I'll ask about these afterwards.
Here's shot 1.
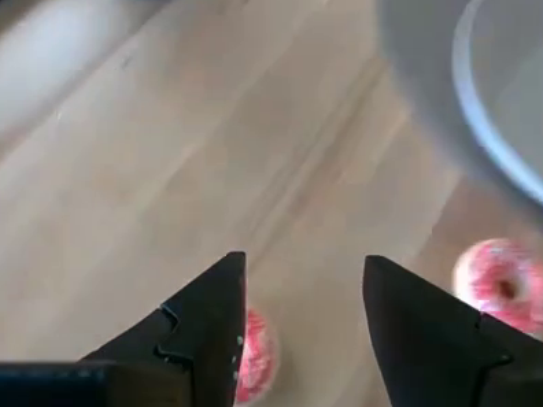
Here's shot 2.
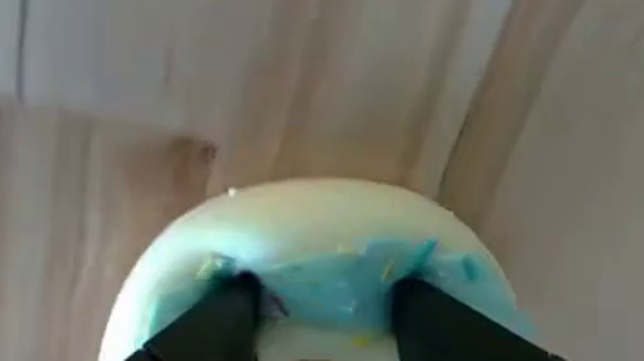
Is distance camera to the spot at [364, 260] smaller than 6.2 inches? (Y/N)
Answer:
Y.
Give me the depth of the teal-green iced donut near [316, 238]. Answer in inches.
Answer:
3.7
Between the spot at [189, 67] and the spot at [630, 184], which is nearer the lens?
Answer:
spot at [189, 67]
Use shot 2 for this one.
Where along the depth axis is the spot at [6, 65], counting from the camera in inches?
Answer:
3.7
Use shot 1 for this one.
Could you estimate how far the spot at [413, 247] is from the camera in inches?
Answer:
9.1
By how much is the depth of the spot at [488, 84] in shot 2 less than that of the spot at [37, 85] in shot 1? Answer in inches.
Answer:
6.2
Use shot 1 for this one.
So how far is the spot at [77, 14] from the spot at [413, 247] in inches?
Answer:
10.3
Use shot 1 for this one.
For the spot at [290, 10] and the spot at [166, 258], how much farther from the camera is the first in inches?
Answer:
2.7
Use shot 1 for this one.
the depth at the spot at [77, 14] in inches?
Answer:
11.6
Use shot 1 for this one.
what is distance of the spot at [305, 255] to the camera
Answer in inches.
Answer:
9.0
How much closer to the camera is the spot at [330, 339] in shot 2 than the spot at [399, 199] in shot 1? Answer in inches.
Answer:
5.5
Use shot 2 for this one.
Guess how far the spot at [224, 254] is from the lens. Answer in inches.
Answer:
3.7
